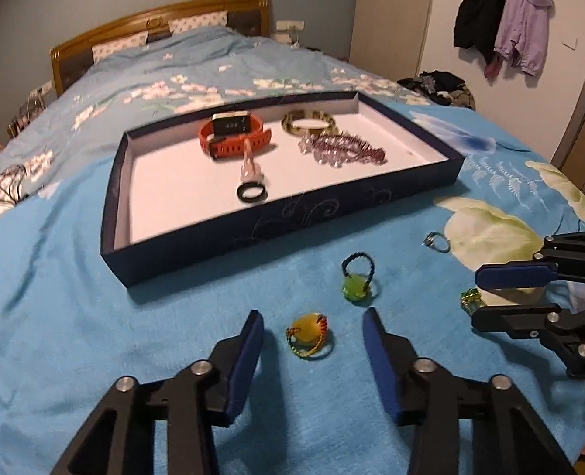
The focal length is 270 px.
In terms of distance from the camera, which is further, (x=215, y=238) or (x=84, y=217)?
(x=84, y=217)

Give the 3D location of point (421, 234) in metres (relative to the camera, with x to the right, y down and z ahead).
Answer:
(0.094, -0.002, 0.180)

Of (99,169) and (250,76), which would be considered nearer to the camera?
(99,169)

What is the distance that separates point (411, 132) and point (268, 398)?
0.946 feet

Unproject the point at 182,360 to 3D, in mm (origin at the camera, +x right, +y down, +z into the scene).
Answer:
(-56, 61, 117)

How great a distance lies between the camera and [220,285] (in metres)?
0.149

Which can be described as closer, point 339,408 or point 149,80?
point 339,408

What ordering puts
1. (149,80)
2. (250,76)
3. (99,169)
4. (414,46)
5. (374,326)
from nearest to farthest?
(374,326)
(99,169)
(149,80)
(250,76)
(414,46)

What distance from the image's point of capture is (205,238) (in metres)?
0.149

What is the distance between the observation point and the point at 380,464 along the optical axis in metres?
0.083

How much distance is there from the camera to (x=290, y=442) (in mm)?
92

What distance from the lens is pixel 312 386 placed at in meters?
0.112

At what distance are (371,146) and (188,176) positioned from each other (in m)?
0.188

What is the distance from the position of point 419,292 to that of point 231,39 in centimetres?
189.1

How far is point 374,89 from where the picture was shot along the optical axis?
74.6 cm

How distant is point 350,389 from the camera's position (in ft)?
0.362

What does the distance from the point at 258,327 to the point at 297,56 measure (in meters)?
1.326

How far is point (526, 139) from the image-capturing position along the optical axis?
102.9 cm

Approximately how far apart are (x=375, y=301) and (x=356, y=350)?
0.105ft

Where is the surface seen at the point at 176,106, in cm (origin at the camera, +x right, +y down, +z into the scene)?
(-24.4, -27.0, 47.2)

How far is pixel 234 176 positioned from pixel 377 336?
17.5cm

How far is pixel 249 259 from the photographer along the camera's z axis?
163 millimetres

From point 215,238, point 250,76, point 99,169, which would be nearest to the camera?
point 215,238
